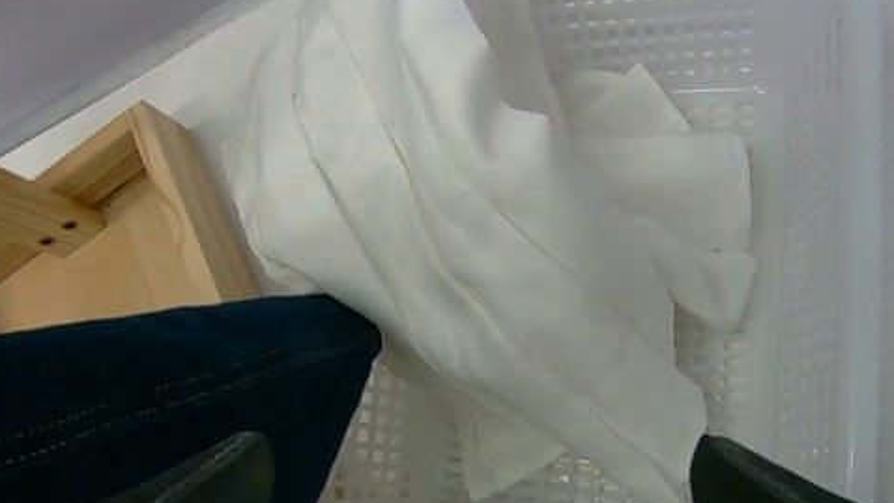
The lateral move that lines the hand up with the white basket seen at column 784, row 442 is 15.2 cm to the right.
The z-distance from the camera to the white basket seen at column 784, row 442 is 36.1 cm.
